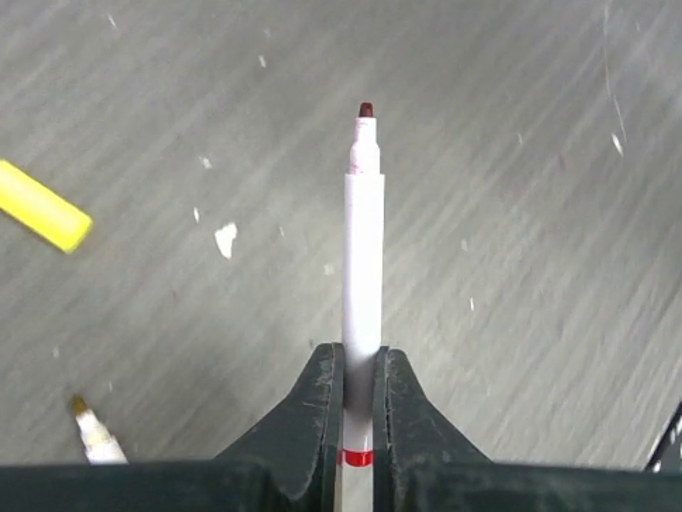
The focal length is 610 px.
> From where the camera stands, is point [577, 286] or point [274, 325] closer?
Point [274, 325]
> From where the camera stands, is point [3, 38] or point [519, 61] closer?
Point [3, 38]
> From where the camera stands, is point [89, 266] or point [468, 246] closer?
Point [89, 266]
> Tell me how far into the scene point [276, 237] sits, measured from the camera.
213 millimetres
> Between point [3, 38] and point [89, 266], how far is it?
76 millimetres
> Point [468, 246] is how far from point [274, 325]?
84 millimetres
